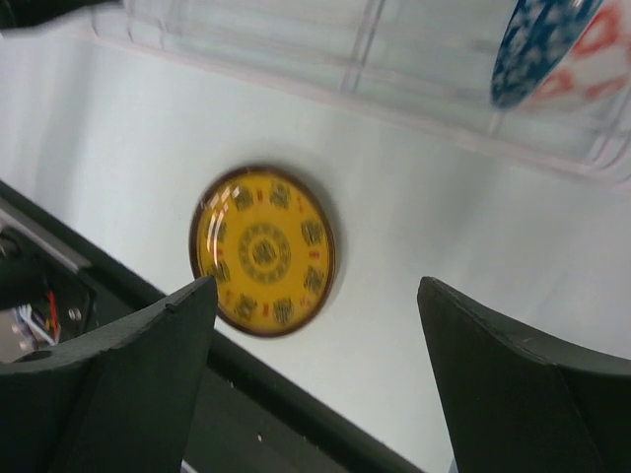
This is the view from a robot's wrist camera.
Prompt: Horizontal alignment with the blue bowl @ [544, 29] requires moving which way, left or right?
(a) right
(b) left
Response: (a)

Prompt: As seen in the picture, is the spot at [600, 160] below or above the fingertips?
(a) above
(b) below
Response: (a)

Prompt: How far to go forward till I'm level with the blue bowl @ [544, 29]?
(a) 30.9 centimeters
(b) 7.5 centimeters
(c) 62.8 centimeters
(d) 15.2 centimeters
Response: (d)

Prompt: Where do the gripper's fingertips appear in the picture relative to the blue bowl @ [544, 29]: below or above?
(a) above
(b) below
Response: (b)

